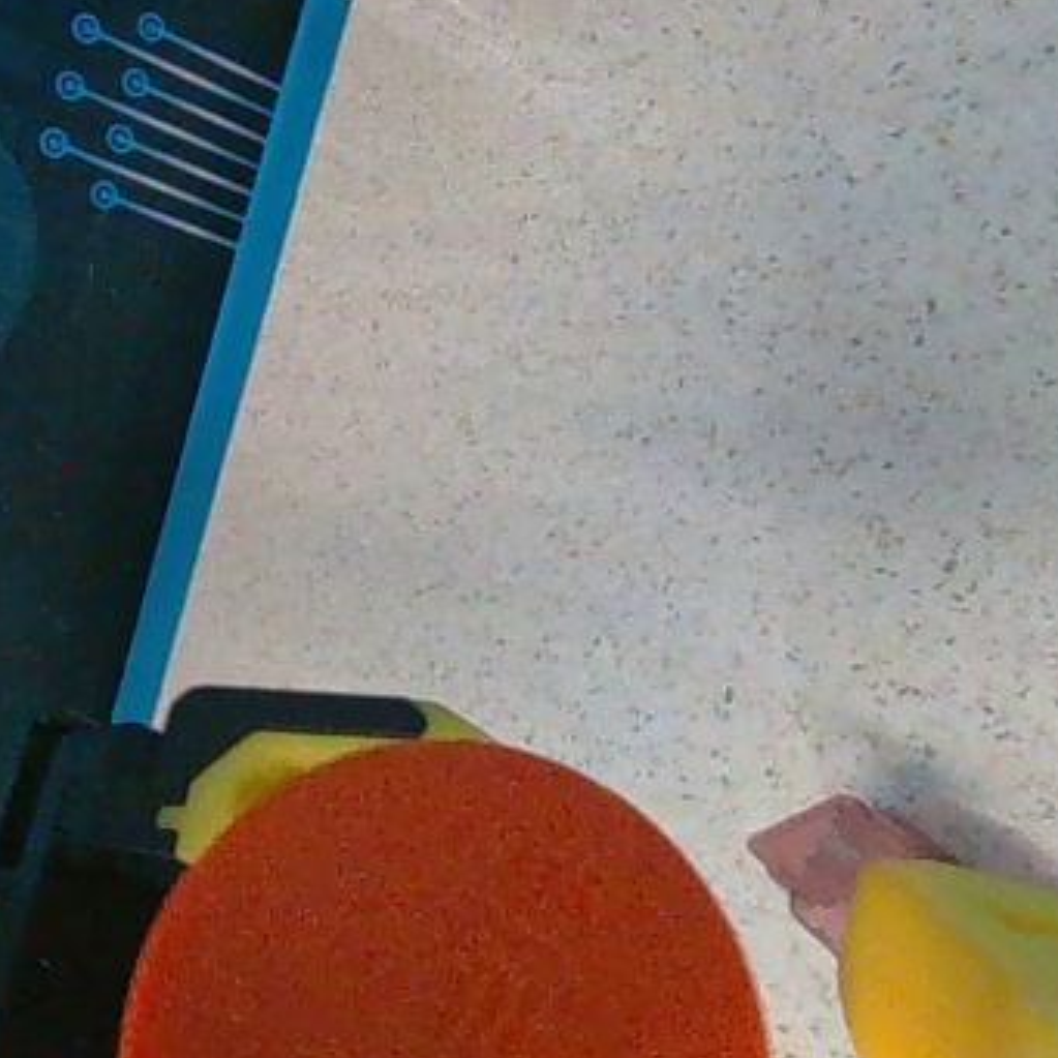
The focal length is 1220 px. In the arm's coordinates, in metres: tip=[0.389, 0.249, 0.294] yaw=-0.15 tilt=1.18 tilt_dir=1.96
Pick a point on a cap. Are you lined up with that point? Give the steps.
Cap: at (451, 975)
Going straight down, the gripper lands at: (382, 925)
Offset right in the picture ≈ 0.009 m
Offset up in the picture ≈ -0.004 m
Picture right, in the arm's axes = (cos(yaw), sin(yaw)) = (cos(-0.15), sin(-0.15)) = (0.989, -0.149)
Picture up, in the arm's axes = (-sin(yaw), cos(yaw)) = (0.149, 0.989)
Move = offset right * picture right + offset up * picture up = 0.009 * (0.989, -0.149) + (-0.004) * (0.149, 0.989) = (0.008, -0.005) m
New position = tip + move = (0.389, 0.249) + (0.008, -0.005) = (0.397, 0.244) m
Length of the move = sqrt(0.008^2 + (-0.005)^2) = 0.009 m
Lined up (within 0.02 m)? 0.009 < 0.02, so yes
